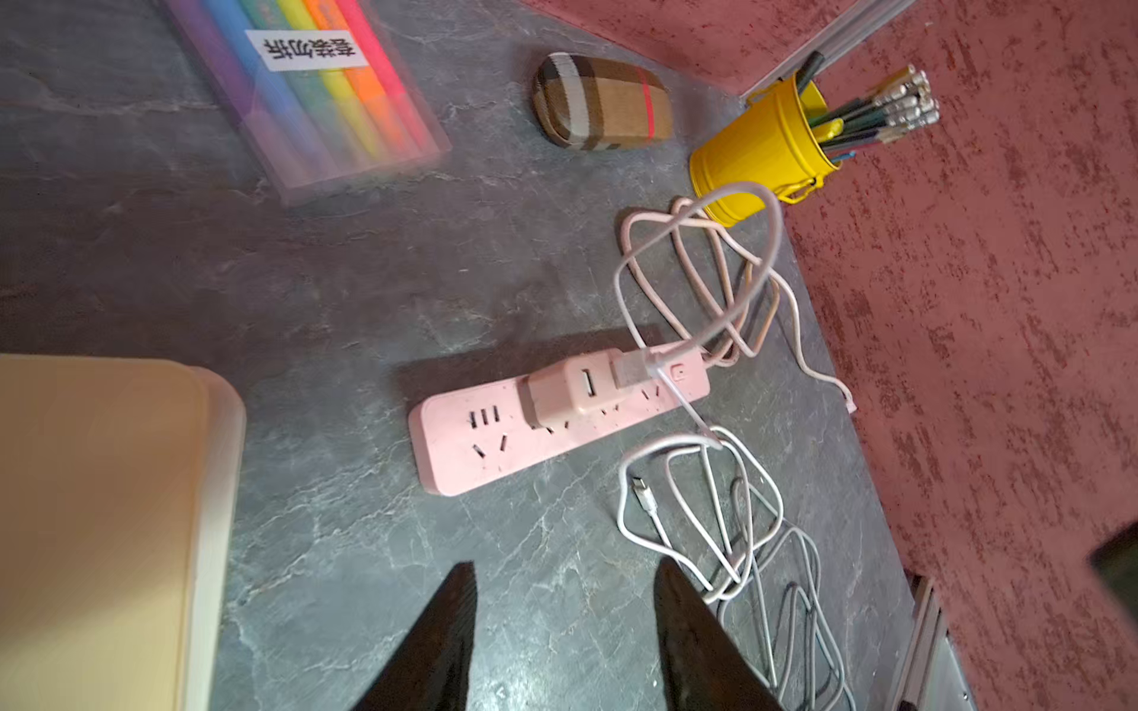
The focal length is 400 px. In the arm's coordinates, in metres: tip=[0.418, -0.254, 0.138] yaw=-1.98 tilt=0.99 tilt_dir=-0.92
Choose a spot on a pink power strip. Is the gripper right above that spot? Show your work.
Pink power strip: at (476, 440)
Spot straight below the gripper: (407, 545)
Error right in the image: about 0.018 m
Error up in the image: about 0.044 m
Image right, in the arm's axes = (cos(yaw), sin(yaw)) = (cos(-1.98), sin(-1.98)) = (-0.398, -0.917)
Image up, in the arm's axes = (-sin(yaw), cos(yaw)) = (0.917, -0.398)
Move = error right * image right + error up * image up = 0.018 * (-0.398, -0.917) + 0.044 * (0.917, -0.398) = (0.033, -0.034) m
New position = tip + move = (0.418, -0.254) + (0.033, -0.034) = (0.451, -0.288) m
Distance to move = sqrt(0.033^2 + (-0.034)^2) = 0.047 m
Lined up (within 0.02 m)? 0.047 >= 0.02, so no
